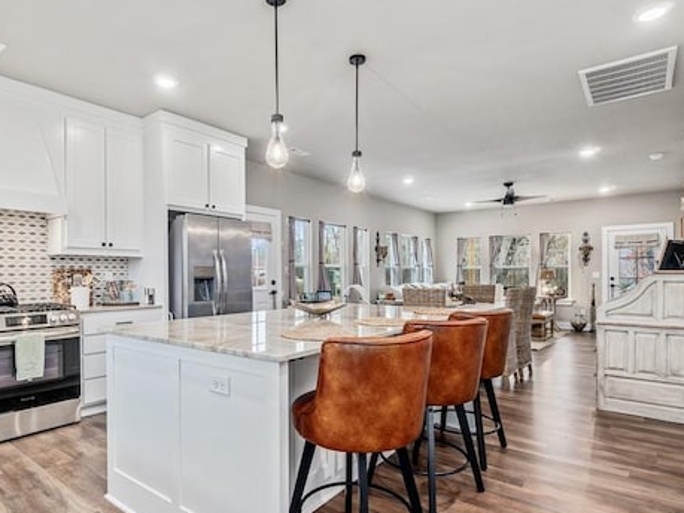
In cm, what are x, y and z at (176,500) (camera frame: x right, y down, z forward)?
(-75, 110, 195)

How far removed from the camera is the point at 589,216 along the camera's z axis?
9715mm

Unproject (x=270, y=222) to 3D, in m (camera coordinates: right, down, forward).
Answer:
(-1.02, -0.46, 6.36)

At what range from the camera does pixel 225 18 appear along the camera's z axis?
278 centimetres

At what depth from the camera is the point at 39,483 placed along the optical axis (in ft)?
8.02

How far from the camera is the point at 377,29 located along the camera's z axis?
295 cm

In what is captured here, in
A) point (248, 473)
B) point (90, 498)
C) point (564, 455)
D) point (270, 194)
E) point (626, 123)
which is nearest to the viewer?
point (248, 473)

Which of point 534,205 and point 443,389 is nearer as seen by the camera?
point 443,389

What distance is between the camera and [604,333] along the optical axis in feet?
13.5

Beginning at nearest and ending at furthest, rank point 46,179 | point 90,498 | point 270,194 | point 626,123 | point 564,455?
point 90,498
point 564,455
point 46,179
point 626,123
point 270,194

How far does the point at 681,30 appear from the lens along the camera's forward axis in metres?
3.13

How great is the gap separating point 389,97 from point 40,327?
341 centimetres

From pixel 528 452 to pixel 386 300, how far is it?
5276mm

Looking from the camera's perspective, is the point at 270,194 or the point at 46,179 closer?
the point at 46,179

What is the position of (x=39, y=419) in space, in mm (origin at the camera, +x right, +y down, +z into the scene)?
(-2311, 1245, 3254)

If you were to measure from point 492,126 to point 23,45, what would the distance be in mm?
4170

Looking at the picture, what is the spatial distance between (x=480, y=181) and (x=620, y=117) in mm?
3016

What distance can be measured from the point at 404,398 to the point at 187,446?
987 mm

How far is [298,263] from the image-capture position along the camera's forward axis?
23.0 feet

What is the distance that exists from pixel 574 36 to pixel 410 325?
223cm

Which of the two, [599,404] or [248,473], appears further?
[599,404]

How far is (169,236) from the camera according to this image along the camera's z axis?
4300 mm

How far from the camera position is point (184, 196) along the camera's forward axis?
437 centimetres
